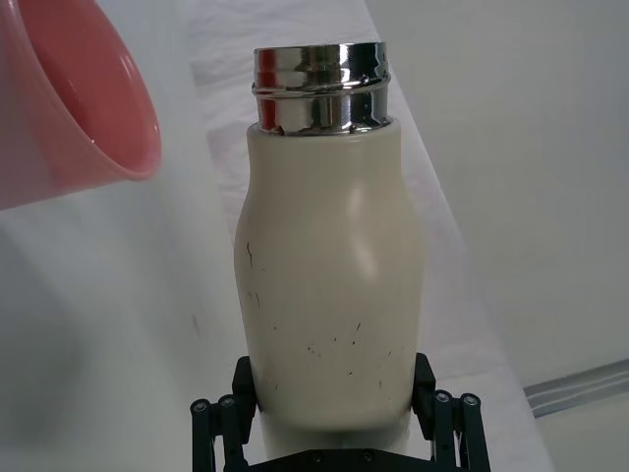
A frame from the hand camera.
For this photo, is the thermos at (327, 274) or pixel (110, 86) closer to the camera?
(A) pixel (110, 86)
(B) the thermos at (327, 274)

(B) the thermos at (327, 274)

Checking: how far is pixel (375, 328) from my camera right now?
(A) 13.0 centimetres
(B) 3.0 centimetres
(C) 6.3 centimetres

(A) 13.0 centimetres

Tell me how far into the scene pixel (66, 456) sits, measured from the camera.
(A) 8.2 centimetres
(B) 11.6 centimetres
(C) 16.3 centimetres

(C) 16.3 centimetres

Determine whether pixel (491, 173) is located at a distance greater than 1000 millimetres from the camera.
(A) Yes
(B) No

(B) No

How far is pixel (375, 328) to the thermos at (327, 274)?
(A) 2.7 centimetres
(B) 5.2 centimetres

(A) 2.7 centimetres

